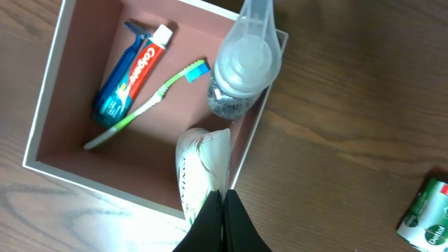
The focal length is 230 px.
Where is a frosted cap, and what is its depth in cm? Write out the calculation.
Pixel: (162, 35)
Endpoints: (157, 42), (168, 28)
Apparent size = sqrt((168 - 157)**2 + (42 - 28)**2) = 18 px
Physical size ~ 2.0 cm
Depth = focal length * physical size / apparent size = 230 * 2.0 / 18 = 25.6 cm
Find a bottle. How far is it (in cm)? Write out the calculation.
Pixel: (248, 64)
Endpoints: (219, 49), (278, 69)
Apparent size = sqrt((278 - 219)**2 + (69 - 49)**2) = 62 px
Physical size ~ 3.5 cm
Depth = focal length * physical size / apparent size = 230 * 3.5 / 62 = 13.0 cm
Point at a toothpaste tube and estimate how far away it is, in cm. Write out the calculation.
Pixel: (114, 109)
Endpoints: (103, 125), (170, 30)
Apparent size = sqrt((170 - 103)**2 + (125 - 30)**2) = 116 px
Physical size ~ 14.5 cm
Depth = focal length * physical size / apparent size = 230 * 14.5 / 116 = 28.8 cm
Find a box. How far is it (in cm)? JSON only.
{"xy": [127, 171], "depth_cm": 26.9}
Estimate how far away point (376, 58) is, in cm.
28.2
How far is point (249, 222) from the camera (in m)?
0.067
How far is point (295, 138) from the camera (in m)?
0.295
